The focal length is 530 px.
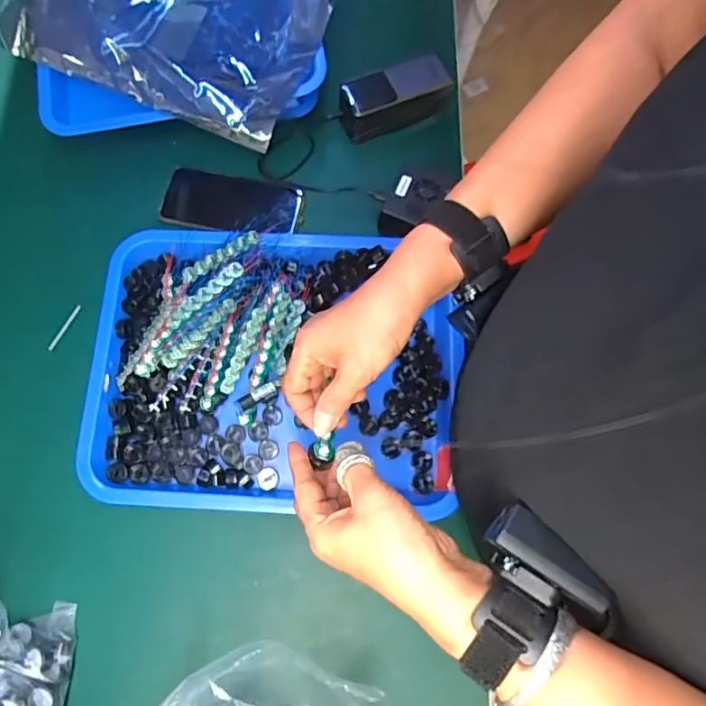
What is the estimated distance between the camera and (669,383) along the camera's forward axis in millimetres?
208

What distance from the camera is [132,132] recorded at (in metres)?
0.590

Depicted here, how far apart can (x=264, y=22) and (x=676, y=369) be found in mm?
599

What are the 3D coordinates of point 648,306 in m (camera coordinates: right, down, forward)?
(0.111, -0.017, 0.217)

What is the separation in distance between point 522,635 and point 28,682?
0.415 metres

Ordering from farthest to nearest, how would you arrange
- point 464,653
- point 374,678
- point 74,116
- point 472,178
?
point 74,116
point 374,678
point 472,178
point 464,653

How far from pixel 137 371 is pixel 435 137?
1.452ft

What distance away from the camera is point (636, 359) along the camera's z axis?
0.223 meters

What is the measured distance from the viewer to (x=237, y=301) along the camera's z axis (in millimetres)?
545

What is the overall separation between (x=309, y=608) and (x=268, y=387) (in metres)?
0.219

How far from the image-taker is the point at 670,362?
0.208 meters

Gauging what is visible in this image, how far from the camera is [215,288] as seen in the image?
21.06 inches

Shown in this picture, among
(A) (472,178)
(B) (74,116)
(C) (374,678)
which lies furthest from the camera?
(B) (74,116)

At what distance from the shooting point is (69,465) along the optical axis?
60.7 centimetres

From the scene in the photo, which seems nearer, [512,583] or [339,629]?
[512,583]

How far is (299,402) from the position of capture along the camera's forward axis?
15.81 inches

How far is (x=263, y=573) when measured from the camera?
19.71 inches

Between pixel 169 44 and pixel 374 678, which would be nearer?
pixel 374 678

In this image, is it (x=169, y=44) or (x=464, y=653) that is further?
(x=169, y=44)

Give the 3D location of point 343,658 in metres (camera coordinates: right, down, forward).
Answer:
(-0.011, 0.290, 0.489)

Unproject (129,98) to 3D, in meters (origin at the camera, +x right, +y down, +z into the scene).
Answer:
(-0.253, -0.284, 0.581)

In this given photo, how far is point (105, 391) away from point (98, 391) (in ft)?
0.039

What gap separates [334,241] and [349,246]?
17mm
